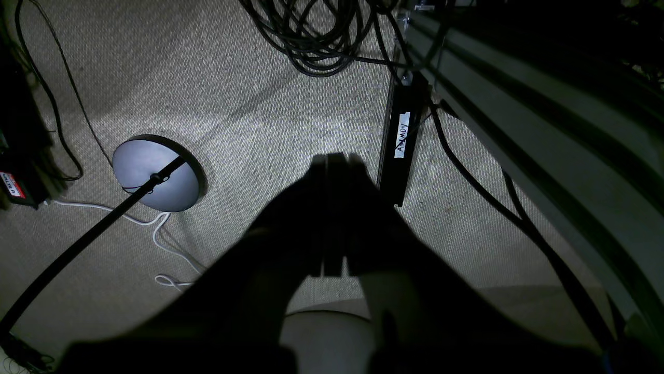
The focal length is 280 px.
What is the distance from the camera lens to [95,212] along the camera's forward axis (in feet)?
1.85

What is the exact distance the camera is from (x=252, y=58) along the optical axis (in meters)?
0.40

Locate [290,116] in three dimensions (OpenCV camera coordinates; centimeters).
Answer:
(-7.4, -11.4, 44.0)

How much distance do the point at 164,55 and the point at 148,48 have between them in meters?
0.02

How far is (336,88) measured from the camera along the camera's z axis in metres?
0.41

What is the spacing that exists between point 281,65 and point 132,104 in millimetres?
260

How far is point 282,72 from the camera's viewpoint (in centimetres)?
40.4

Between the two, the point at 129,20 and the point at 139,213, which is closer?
the point at 129,20

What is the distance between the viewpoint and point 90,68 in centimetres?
42.4

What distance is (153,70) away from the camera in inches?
16.42

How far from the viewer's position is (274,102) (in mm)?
428

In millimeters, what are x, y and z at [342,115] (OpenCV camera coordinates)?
(8, -114, 429)

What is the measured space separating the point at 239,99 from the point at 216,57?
6.3 centimetres

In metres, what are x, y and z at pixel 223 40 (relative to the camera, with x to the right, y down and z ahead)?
(-0.157, -0.205, 0.385)

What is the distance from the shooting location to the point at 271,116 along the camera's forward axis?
0.44m

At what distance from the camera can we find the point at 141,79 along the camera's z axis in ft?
1.40

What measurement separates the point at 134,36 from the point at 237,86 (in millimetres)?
152

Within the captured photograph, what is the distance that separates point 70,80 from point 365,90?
1.526 ft
